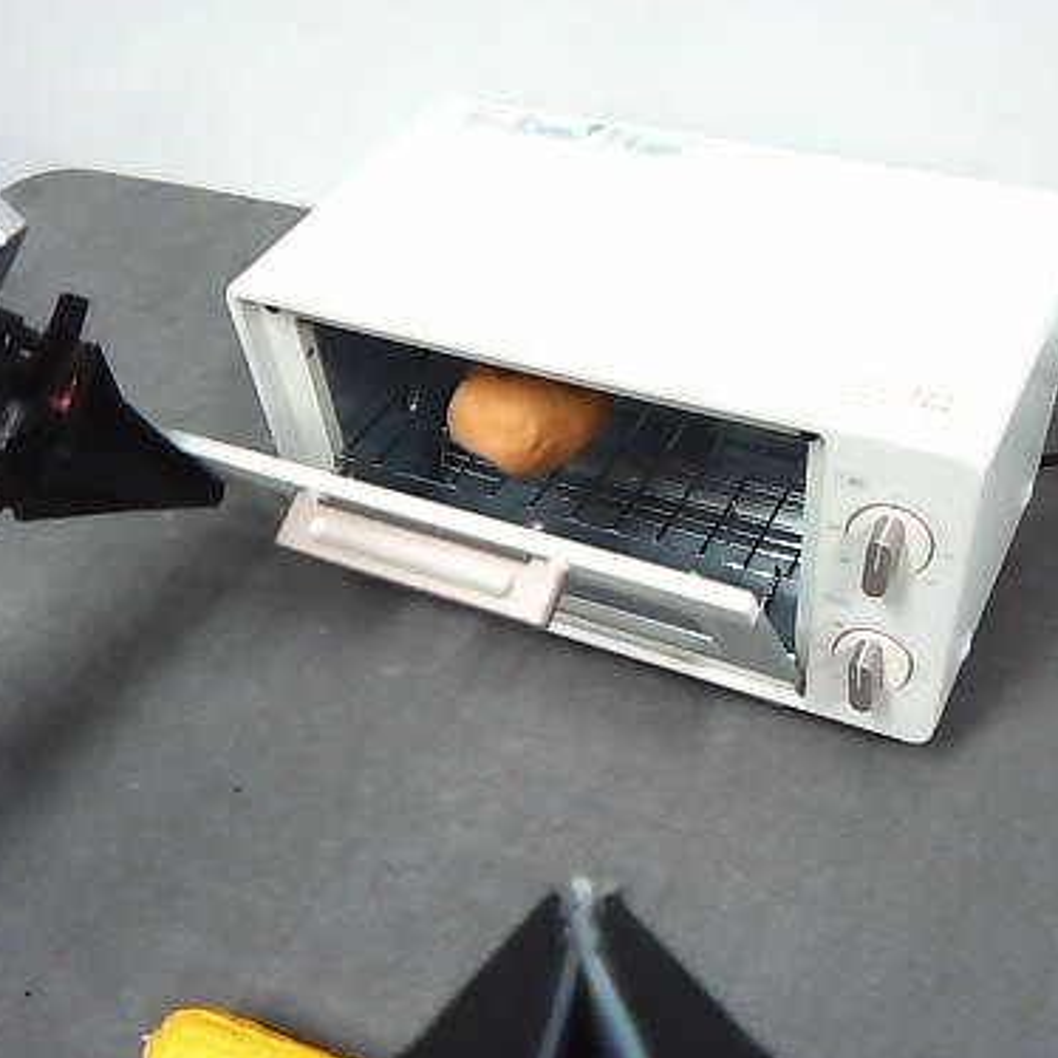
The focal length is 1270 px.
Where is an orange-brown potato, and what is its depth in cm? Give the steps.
Location: (521, 422)
Edge pixels: (448, 408), (589, 440)
Apparent size = √((589 − 448)² + (440 − 408)²) = 145 px
Actual size ≈ 6.8 cm
Distance = focal length × actual size ÷ apparent size = 1270 × 6.8 ÷ 145 = 59.6 cm
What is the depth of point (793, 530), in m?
0.64
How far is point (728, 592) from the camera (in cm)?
57.3
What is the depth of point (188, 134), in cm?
104.3
